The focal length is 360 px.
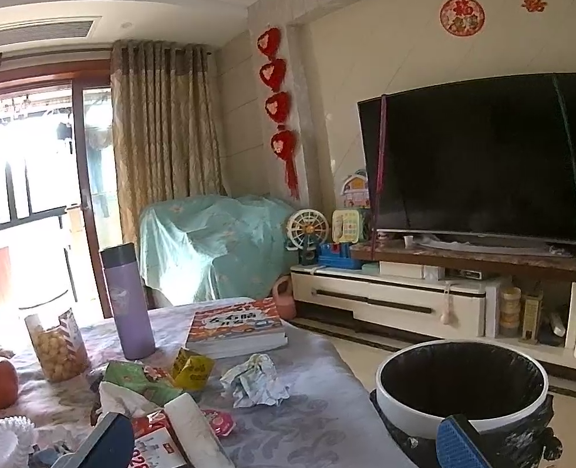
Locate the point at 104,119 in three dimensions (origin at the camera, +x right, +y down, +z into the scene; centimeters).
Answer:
(-147.1, -101.3, 262.9)

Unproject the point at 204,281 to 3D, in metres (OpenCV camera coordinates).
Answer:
(-0.443, 0.245, 1.886)

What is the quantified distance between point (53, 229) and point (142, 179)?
52.73 inches

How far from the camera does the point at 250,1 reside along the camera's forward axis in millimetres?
2266

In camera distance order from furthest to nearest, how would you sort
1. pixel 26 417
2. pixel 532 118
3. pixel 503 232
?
pixel 503 232 > pixel 532 118 > pixel 26 417

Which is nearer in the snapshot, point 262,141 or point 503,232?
point 503,232

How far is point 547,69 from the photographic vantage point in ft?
3.974

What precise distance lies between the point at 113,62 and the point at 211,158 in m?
1.130

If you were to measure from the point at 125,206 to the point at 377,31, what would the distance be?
1.997 meters

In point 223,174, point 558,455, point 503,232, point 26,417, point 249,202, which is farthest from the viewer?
point 223,174

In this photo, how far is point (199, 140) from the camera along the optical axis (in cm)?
278.5

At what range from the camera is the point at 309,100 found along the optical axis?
2.270 meters

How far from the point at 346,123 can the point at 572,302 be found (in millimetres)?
1552

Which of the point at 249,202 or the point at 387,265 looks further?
the point at 249,202

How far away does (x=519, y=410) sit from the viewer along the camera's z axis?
32.7cm

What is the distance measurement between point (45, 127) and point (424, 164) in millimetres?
3170

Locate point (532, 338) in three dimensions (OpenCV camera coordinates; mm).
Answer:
(979, 360, 1162)

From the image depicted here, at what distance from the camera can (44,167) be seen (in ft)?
9.474

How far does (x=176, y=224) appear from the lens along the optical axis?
7.397 feet

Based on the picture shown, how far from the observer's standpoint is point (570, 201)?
43.51 inches

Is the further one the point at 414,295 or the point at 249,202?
the point at 249,202

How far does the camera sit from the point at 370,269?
174.6cm

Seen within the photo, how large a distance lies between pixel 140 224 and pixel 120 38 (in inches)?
57.41
